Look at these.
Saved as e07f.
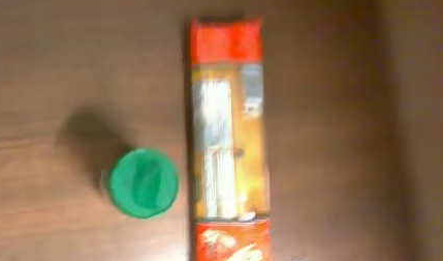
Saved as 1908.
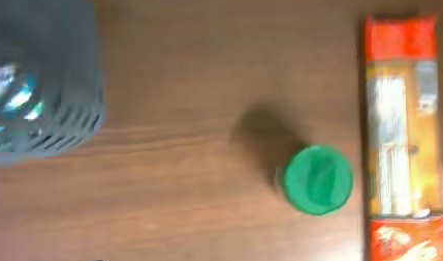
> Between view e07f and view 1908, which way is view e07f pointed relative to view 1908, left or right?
right
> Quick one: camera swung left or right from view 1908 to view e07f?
right
